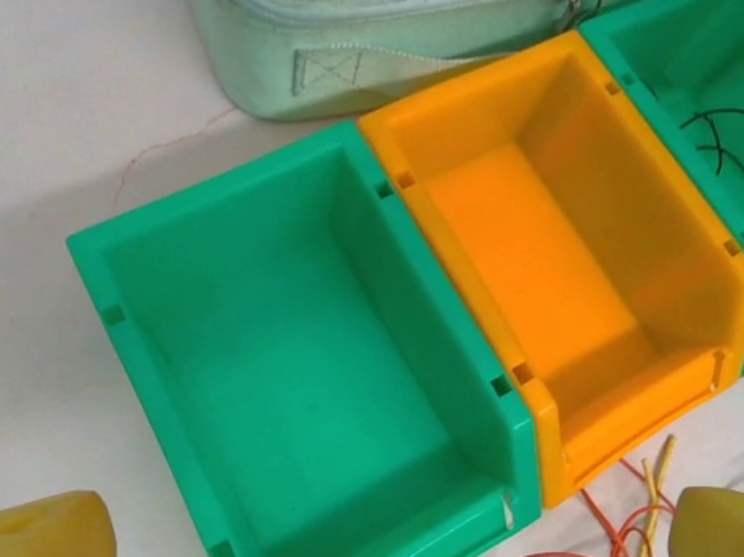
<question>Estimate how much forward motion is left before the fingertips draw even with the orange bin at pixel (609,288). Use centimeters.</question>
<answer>~23.5 cm</answer>
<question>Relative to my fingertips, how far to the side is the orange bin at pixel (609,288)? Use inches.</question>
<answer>Right by 4.7 in</answer>
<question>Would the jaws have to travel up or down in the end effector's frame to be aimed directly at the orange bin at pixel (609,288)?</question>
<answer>Down</answer>
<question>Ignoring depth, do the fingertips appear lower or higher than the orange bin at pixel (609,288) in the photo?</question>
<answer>Lower</answer>
